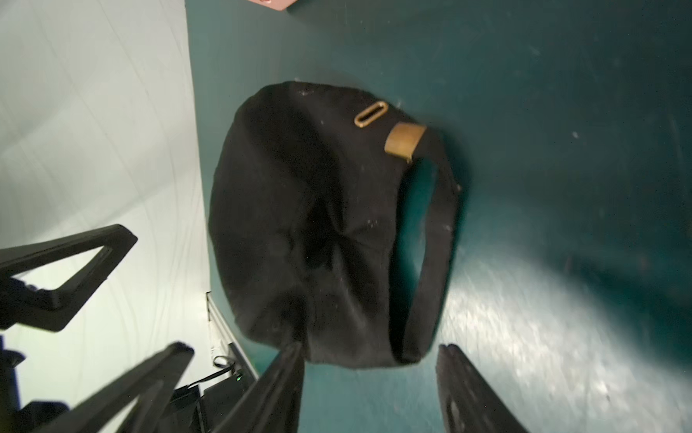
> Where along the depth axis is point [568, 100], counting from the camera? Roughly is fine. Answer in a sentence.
Seen from the camera, point [568, 100] lies at a depth of 10 centimeters.
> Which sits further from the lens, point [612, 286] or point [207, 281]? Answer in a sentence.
As for point [207, 281] and point [612, 286], the farther away is point [207, 281].
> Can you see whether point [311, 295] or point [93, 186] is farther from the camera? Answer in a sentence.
Comparing point [311, 295] with point [93, 186], the object at greater depth is point [93, 186].
